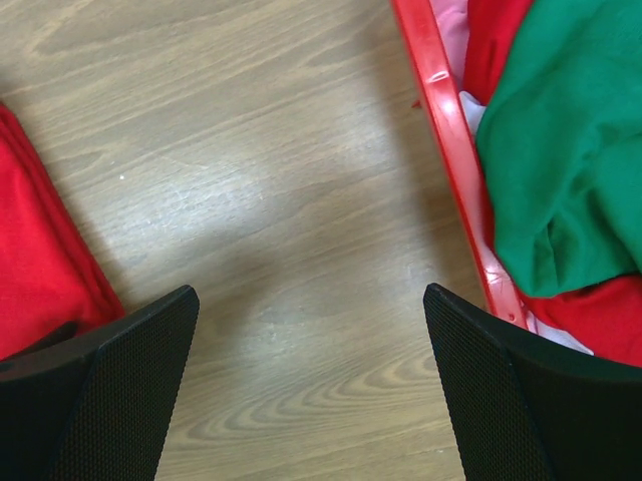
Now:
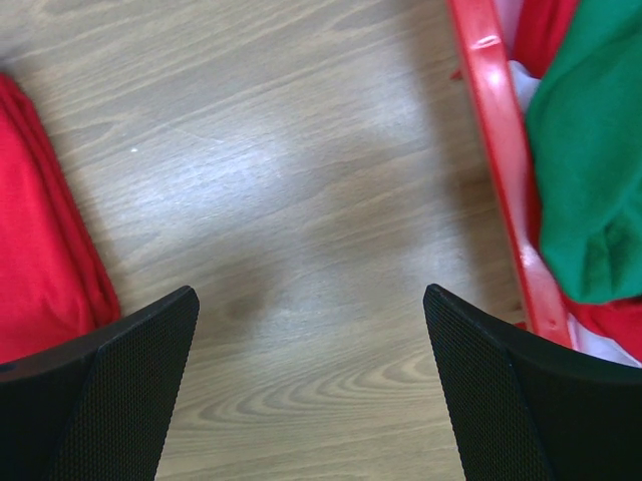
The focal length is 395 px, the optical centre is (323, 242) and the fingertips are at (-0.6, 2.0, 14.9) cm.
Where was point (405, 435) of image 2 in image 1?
[389, 440]
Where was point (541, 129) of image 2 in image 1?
[488, 148]
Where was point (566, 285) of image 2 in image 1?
[520, 281]
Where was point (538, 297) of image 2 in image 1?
[497, 294]
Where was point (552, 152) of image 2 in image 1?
[498, 167]
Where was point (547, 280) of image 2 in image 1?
[504, 278]
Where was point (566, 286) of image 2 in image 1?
[520, 282]
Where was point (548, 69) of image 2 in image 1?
[491, 98]
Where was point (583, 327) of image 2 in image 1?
[539, 320]
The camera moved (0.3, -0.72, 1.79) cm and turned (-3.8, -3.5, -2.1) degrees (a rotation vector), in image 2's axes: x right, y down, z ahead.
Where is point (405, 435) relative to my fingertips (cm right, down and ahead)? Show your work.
Match in image 1: (389, 440)
Lens distortion: small
Without the rotation = (389, 440) rotated by (3.8, 3.5, 2.1) degrees = (405, 413)
Disparity in y = 413 − 435 = -22 px
Pixels from centre = 413 − 242 = 171 px
Depth = (focal length × move down − pixels from centre × move ahead) ÷ disparity = (395 × (-0.72) − 171 × 1.79) ÷ (-22) = (-284.4 − 306.09) ÷ (-22) = -590.49 ÷ (-22) = 26.8 cm
Right of the camera = (x − centre x) × depth ÷ focal length = (405 − 323) × 26.8 ÷ 395 = 5.6 cm
Down from the camera = (y − centre y) × depth ÷ focal length = (435 − 242) × 26.8 ÷ 395 = 13.1 cm
From the fingertips = (right, down, depth) − fingertips = (5.6, 13.1, 26.8) − (-0.6, 2.0, 14.9) = (6.2, 11.1, 11.9) cm
Between the fingers? no
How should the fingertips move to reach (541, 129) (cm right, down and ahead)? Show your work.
Match in image 1: (488, 148)
Lens distortion: small
Without the rotation = (488, 148) rotated by (3.8, 3.5, 2.1) degrees = (524, 124)
Disparity in x = 524 − 541 = -17 px
Pixels from centre = 524 − 323 = 201 px
Depth = (focal length × move right − pixels from centre × move ahead) ÷ disparity = (395 × 0.3 − 201 × 1.79) ÷ (-17) = (118.5 − 359.79) ÷ (-17) = -241.29 ÷ (-17) = 14.2 cm
Right of the camera = (x − centre x) × depth ÷ focal length = (541 − 323) × 14.2 ÷ 395 = 7.8 cm
Down from the camera = (y − centre y) × depth ÷ focal length = (129 − 242) × 14.2 ÷ 395 = -4.1 cm
From the fingertips = (right, down, depth) − fingertips = (7.8, -4.1, 14.2) − (-0.6, 2.0, 14.9) = (8.4, -6.1, -0.7) cm
Between the fingers? no
